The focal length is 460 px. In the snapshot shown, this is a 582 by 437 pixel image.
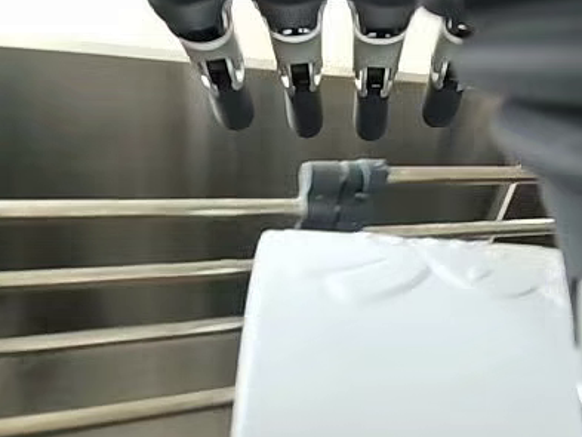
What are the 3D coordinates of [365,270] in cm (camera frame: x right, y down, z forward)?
(1.7, 1.2, 10.3)

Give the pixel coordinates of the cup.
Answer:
(445, 406)

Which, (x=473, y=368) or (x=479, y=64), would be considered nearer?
(x=479, y=64)

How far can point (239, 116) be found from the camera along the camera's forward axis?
172 millimetres

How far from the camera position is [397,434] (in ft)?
0.272

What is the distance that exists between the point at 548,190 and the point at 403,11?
0.080 metres

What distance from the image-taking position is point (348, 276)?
10.2 centimetres

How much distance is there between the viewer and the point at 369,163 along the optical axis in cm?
17.9

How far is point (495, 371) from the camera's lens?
0.084m

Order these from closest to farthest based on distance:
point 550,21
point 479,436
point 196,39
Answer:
point 550,21 → point 479,436 → point 196,39

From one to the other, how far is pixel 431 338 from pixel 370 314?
0.52 inches

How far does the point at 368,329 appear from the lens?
92 millimetres

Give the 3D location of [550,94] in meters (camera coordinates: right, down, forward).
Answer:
(0.029, -0.014, 0.049)

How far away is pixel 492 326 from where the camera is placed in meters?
0.089

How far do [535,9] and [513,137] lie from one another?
1.6 centimetres

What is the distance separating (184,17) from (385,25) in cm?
5.4

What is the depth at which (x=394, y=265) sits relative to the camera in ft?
0.341

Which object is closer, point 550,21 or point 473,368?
point 550,21
